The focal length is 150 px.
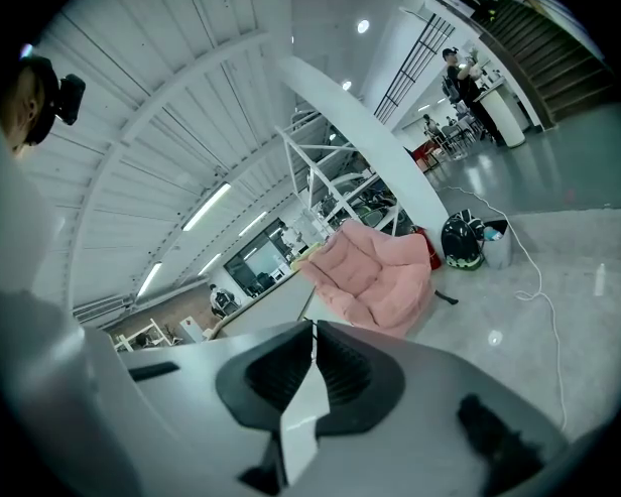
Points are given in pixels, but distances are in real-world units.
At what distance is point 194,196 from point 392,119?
8108mm

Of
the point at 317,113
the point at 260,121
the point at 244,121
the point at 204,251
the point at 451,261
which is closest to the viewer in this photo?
the point at 451,261

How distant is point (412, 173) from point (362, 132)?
56.9cm

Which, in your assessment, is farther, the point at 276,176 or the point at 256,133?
the point at 276,176

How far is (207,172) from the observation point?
85.67 inches

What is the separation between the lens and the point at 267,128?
226.5 centimetres

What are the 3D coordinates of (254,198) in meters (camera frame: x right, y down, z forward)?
(-1.716, -1.540, 4.380)

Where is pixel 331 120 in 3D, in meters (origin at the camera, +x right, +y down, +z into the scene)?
(0.200, -1.252, 1.215)

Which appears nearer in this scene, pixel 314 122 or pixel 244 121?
pixel 314 122

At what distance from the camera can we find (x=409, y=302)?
25.52 inches

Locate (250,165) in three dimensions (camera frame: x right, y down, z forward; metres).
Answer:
(-1.166, -1.598, 2.622)

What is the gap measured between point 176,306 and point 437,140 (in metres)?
10.693

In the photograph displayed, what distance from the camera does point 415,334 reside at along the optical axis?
84.9cm

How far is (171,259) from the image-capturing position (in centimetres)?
339.7

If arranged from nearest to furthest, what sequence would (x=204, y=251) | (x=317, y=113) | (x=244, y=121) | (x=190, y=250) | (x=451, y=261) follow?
(x=451, y=261), (x=317, y=113), (x=244, y=121), (x=190, y=250), (x=204, y=251)

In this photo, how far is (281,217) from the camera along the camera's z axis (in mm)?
5519

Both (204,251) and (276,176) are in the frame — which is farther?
(204,251)

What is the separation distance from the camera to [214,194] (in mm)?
2275

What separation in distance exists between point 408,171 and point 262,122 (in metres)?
2.410

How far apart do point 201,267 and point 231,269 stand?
107.8 centimetres

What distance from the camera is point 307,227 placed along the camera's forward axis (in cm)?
596.5

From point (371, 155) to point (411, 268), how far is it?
104.1cm

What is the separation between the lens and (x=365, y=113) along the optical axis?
1.024 meters
